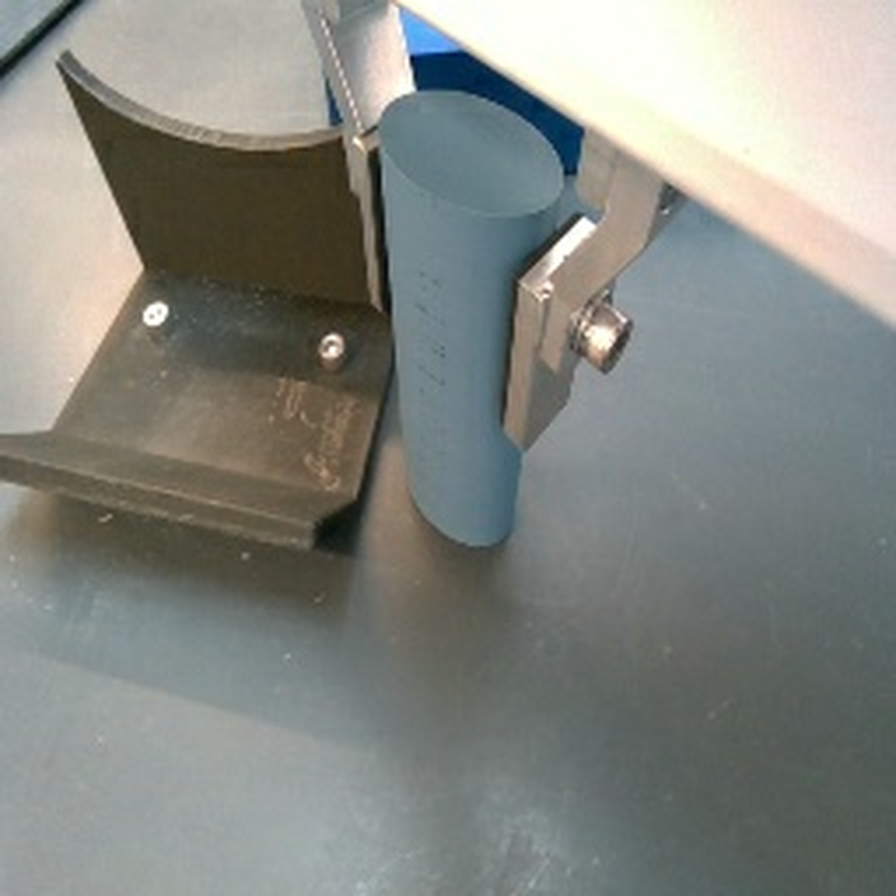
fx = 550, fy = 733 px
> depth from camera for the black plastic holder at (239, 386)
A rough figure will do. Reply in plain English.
Looks like 21 cm.
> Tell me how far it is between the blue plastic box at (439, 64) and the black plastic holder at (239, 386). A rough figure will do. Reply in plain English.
Best guess: 14 cm.
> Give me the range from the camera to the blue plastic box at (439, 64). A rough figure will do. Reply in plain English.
Its depth is about 24 cm.
